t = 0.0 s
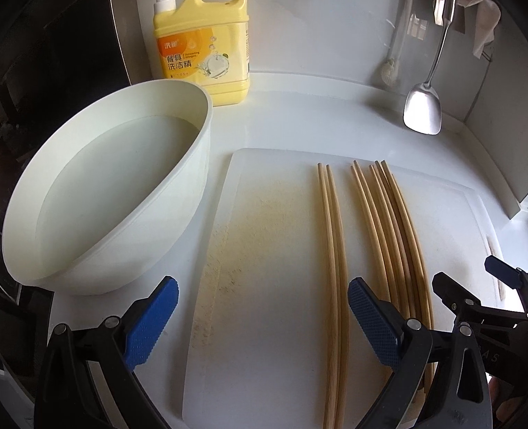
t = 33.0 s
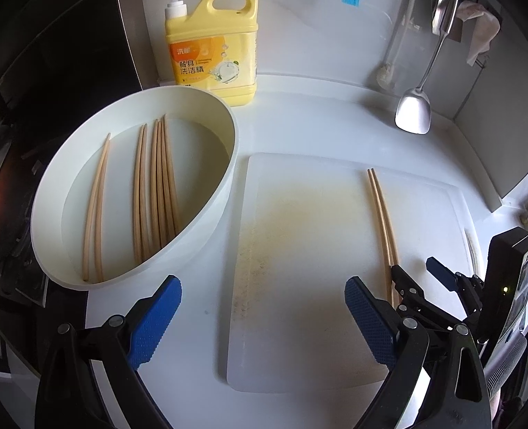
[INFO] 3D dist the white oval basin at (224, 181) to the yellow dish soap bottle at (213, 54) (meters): 0.229
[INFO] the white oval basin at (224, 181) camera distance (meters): 0.164
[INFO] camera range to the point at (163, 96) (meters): 0.258
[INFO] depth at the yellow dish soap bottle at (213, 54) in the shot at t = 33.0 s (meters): 0.241
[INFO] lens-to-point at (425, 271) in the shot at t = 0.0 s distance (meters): 0.140
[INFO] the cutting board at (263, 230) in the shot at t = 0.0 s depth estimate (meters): 0.174
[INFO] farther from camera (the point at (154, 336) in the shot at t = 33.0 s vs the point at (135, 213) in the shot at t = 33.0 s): point at (135, 213) in the shot at t = 33.0 s
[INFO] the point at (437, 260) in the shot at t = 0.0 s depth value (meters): 0.154
